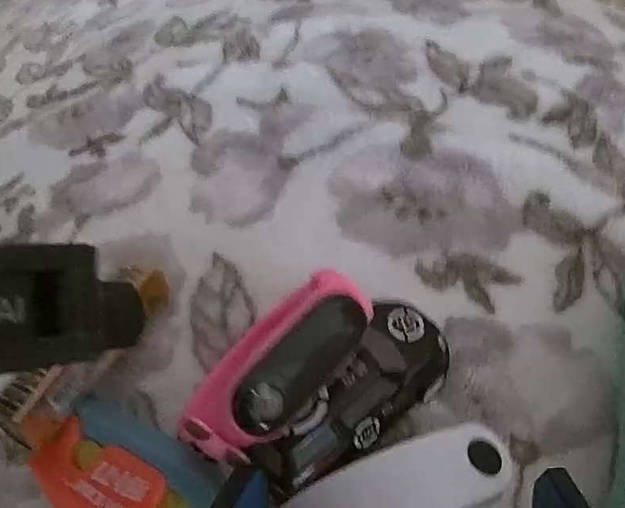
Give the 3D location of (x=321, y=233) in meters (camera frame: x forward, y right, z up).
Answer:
(0.194, 0.003, 0.008)

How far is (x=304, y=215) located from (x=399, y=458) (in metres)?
0.12

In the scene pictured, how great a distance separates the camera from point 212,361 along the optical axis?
0.17 m

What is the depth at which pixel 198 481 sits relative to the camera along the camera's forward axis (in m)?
0.13

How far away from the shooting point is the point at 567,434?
5.22 inches

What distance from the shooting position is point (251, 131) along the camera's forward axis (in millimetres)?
239

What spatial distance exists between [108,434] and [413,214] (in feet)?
0.45

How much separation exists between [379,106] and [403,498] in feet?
0.62

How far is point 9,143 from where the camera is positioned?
271 millimetres

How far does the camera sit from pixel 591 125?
0.691 ft

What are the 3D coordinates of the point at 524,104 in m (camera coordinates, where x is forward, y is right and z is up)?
(0.226, 0.103, 0.080)

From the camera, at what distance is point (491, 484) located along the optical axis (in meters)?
0.10

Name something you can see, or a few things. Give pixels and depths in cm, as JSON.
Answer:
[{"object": "black toy car", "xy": [380, 386], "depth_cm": 13.1}, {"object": "pink watch", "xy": [276, 371], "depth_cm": 11.7}]

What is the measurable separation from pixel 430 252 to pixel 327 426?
0.08 m

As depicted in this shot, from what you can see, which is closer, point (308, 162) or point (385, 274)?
point (385, 274)

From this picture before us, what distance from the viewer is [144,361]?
0.17m

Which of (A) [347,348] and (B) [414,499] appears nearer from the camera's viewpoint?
(B) [414,499]

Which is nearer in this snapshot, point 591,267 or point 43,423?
point 43,423
